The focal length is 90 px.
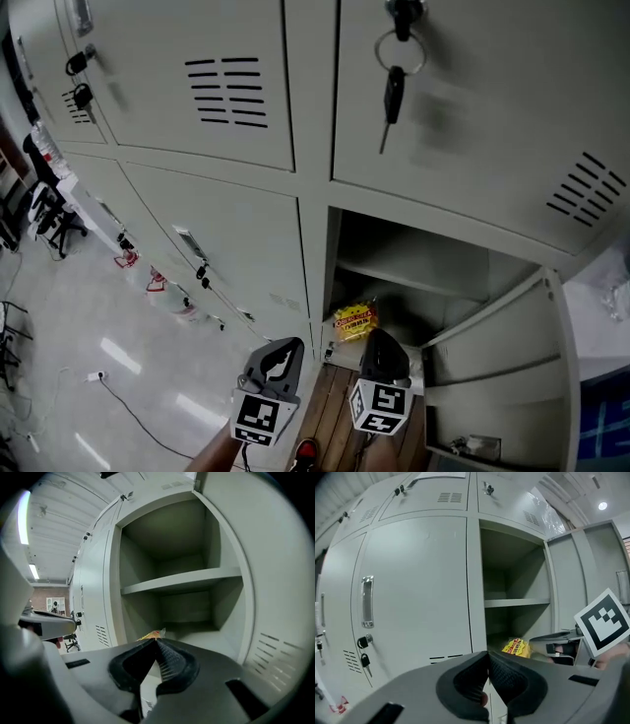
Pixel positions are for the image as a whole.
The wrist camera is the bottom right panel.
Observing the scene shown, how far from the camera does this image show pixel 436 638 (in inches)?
5.89

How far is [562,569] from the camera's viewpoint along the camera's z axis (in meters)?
0.20

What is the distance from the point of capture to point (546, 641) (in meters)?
0.12

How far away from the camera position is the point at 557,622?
21.1 centimetres

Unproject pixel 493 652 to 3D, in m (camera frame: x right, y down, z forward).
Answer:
(0.023, 0.063, 0.091)

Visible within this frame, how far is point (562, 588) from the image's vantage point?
0.20 m

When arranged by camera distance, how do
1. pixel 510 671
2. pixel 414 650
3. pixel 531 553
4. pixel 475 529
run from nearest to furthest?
pixel 510 671 < pixel 414 650 < pixel 475 529 < pixel 531 553

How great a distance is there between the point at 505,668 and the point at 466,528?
0.842 feet

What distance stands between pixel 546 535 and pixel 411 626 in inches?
18.97

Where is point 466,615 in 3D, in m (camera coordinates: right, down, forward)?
(-0.012, 0.032, 0.163)

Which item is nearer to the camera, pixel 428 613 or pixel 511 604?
pixel 428 613

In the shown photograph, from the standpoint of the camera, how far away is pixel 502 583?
61.0 cm

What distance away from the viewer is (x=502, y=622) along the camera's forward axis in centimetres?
59.2

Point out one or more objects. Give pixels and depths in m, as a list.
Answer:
- shut locker door [416, 599]: 0.152 m

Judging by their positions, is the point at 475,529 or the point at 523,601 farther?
the point at 523,601

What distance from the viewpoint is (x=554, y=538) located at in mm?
201

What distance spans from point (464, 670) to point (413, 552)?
0.683 feet

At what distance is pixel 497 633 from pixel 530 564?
0.47m
